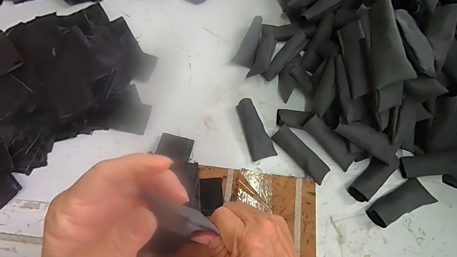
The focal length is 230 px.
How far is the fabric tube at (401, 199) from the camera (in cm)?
35.8
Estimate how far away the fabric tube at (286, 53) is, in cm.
43.5
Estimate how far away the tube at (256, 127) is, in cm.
39.9
